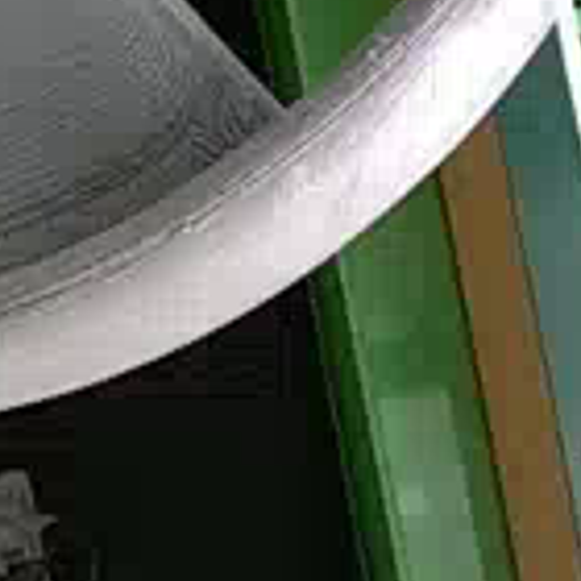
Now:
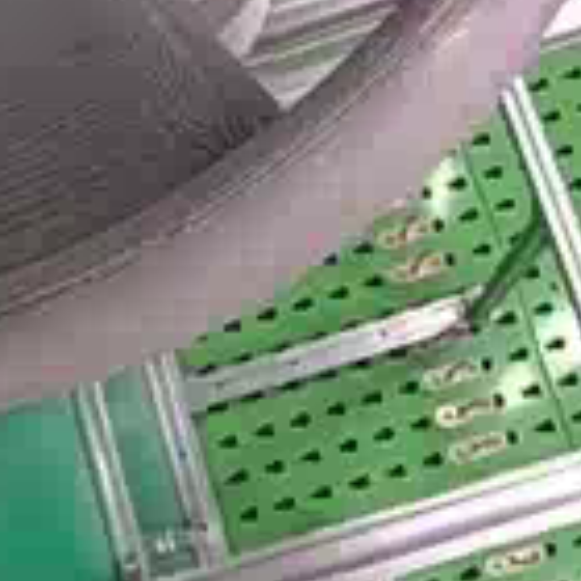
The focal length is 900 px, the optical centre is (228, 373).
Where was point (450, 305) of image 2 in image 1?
out of view
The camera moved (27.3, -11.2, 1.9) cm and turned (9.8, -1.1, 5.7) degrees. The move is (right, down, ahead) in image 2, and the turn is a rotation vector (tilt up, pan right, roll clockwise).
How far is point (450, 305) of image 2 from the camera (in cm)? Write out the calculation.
Match in image 1: out of view, so can't triangulate
Estimated depth ≈ 115.1 cm
